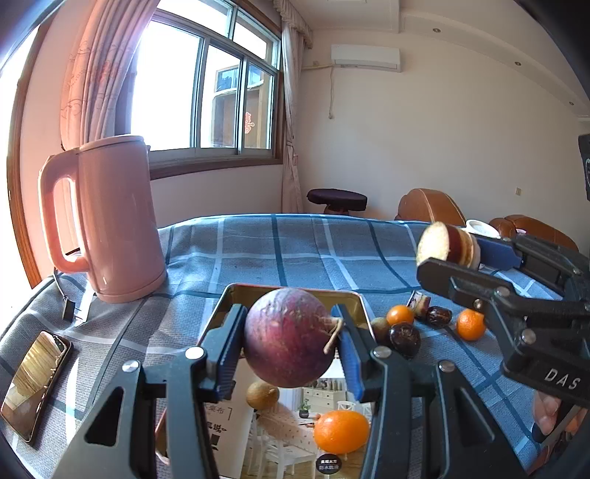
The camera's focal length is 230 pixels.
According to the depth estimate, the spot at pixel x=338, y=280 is 35 centimetres from the camera.
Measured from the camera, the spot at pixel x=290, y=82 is 184 centimetres away.
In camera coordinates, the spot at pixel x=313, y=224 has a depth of 45 centimetres.
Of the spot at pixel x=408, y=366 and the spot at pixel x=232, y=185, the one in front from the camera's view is the spot at pixel x=408, y=366.
